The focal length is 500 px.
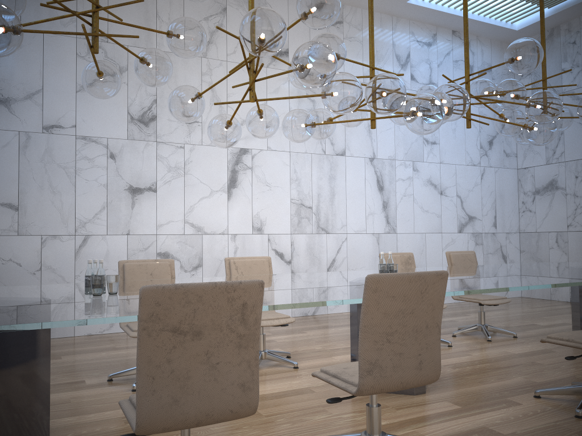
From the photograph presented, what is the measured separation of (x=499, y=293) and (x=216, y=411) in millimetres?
8676

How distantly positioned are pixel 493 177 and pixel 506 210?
0.69 metres

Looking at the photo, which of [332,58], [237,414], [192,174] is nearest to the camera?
[237,414]

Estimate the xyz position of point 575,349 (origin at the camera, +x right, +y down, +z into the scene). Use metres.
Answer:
(2.91, 1.35, 5.16)

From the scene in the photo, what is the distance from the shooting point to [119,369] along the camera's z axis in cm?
456

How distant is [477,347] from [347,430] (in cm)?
277

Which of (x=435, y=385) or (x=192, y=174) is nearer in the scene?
(x=435, y=385)

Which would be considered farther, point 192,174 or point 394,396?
point 192,174

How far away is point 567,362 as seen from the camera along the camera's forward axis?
182 inches

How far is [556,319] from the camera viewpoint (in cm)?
702

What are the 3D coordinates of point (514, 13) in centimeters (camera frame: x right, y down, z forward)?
(393, -361, 889)

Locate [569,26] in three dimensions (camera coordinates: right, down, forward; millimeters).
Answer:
(4950, -3413, 8968)

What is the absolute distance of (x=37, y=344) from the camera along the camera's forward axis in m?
2.83

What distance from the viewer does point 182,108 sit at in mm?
3758

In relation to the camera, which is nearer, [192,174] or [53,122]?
[53,122]

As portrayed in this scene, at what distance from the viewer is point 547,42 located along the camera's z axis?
9357 mm

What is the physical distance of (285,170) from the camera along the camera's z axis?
7614mm

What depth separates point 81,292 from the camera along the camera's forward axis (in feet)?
10.5

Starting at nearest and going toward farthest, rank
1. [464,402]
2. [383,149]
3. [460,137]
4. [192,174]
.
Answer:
[464,402]
[192,174]
[383,149]
[460,137]

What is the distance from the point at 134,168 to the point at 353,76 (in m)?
4.09

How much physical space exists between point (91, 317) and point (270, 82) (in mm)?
6003

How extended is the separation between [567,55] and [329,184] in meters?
5.03

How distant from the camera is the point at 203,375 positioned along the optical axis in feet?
6.48
